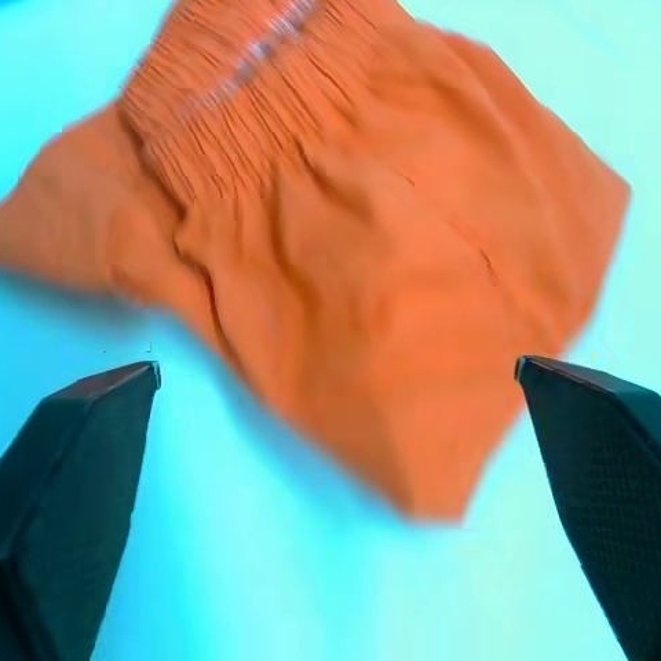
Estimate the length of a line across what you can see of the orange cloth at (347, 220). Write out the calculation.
Real size ≈ 19.3 cm
Endpoints: (126, 86), (561, 349)
Apparent size = √((561 - 126)² + (349 - 86)²) = 508 px
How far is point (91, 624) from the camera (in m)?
0.071
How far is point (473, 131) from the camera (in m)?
0.221
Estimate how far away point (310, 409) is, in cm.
17.7
